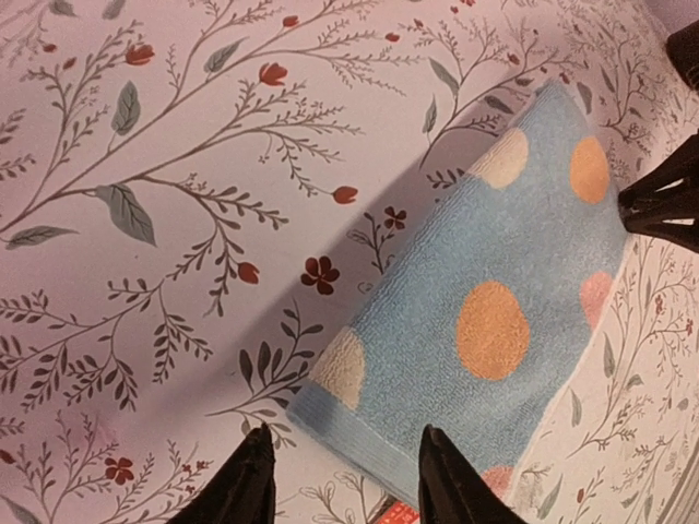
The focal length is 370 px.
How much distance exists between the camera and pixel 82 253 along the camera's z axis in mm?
135

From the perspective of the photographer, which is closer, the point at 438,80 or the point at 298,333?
the point at 298,333

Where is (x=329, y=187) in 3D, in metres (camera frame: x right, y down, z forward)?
(-0.008, -0.032, 0.170)

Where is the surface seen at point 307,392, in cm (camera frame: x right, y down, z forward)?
(-1.4, 5.0, 13.1)

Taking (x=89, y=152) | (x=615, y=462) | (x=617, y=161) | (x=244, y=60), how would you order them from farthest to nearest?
(x=617, y=161), (x=615, y=462), (x=244, y=60), (x=89, y=152)

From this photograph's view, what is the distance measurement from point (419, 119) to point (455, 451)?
167 millimetres

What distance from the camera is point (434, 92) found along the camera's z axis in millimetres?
198

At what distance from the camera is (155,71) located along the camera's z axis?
157 mm

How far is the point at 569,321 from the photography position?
17.8 centimetres

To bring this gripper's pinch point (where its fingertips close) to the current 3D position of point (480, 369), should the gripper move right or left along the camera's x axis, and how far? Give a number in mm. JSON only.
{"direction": "right", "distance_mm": 59}

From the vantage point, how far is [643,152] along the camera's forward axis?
259 mm

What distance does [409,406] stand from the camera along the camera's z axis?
14.2cm

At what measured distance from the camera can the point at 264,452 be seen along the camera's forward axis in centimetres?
8.2

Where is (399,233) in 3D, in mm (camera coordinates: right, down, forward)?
(25, -11, 176)

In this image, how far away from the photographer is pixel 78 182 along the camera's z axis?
13.9 centimetres

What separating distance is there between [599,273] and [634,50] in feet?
1.10

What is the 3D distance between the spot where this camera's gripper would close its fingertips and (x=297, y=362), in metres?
0.06

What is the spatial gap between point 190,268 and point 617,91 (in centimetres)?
38.0

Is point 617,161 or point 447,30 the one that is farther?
point 617,161

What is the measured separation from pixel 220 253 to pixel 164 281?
0.03 m

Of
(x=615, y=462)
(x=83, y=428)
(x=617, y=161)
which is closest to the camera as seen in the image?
(x=83, y=428)

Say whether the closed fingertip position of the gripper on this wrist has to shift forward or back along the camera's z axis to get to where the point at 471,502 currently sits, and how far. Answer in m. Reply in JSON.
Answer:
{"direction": "back", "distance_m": 0.036}

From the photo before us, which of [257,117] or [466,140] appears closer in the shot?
[257,117]

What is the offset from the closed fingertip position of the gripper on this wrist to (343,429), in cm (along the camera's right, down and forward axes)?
(-0.1, 1.4, 3.9)

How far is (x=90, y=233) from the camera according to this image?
138 mm

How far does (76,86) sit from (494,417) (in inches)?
10.53

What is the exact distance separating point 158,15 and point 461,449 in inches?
10.83
